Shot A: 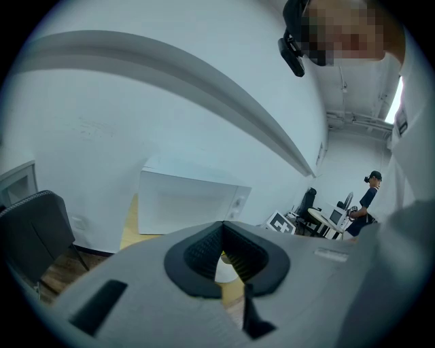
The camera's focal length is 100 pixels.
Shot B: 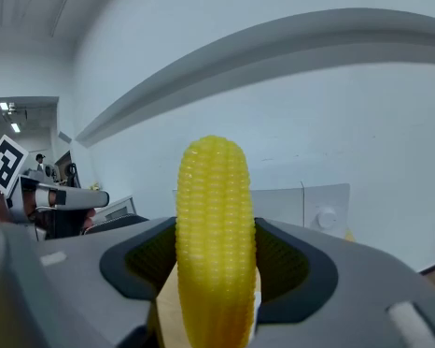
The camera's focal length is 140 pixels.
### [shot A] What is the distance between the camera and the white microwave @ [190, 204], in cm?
34.5 centimetres

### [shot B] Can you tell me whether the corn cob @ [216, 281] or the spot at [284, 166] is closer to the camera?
The corn cob @ [216, 281]

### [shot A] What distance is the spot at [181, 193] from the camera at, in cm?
31.6 centimetres

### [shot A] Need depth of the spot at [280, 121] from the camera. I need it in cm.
72.4 centimetres

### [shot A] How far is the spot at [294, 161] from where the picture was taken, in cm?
141.5 centimetres

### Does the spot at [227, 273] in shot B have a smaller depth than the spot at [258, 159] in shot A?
Yes

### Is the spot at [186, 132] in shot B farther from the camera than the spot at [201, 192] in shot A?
Yes

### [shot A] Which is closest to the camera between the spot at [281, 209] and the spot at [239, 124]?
The spot at [239, 124]

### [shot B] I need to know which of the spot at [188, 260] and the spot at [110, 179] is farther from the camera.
The spot at [110, 179]

